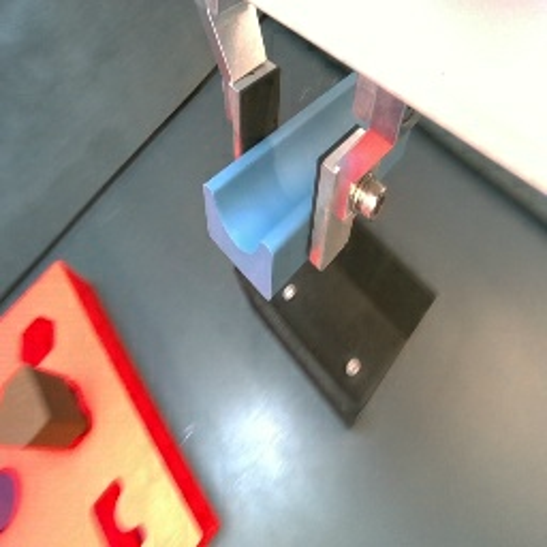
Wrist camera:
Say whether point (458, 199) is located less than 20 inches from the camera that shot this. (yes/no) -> Yes
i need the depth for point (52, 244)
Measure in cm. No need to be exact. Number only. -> 38
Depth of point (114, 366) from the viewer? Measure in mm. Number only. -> 281
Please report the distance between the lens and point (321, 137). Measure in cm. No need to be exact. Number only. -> 17
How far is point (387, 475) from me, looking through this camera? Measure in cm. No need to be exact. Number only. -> 27
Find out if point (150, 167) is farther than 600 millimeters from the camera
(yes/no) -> No
